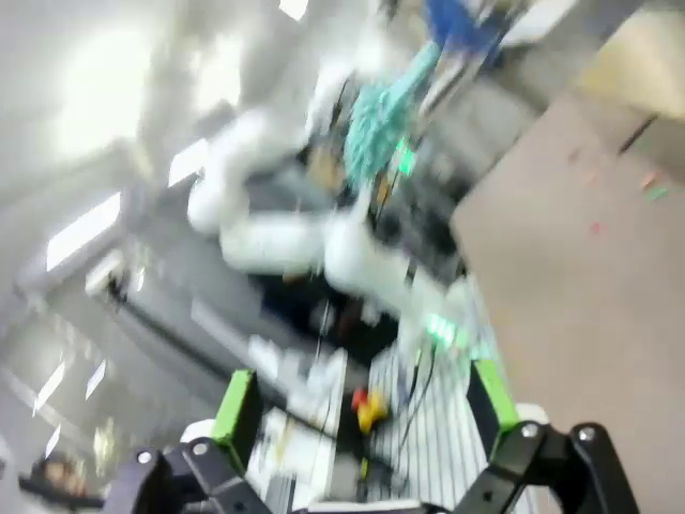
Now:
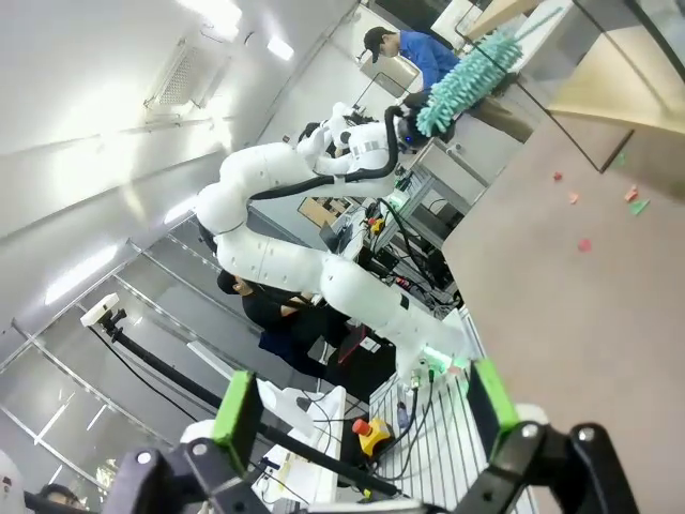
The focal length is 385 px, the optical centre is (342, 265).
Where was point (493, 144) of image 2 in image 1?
[506, 114]
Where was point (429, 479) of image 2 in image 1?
[426, 454]
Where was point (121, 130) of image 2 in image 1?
[127, 88]
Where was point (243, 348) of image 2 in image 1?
[245, 308]
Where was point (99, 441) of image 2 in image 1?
[99, 401]
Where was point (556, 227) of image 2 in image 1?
[568, 209]
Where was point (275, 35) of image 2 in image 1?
out of view
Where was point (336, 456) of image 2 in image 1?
[334, 425]
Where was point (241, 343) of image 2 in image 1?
[243, 302]
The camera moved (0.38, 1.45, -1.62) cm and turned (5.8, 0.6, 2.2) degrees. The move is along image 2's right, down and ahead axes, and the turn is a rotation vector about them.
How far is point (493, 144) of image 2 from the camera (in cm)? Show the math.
Same point in image 1: (506, 114)
Lens distortion: too large to triangulate
Estimated depth ≈ 299.8 cm
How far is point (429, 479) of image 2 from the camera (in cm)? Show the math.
Same point in image 1: (426, 454)
Lens distortion: too large to triangulate
Estimated depth ≈ 70.4 cm
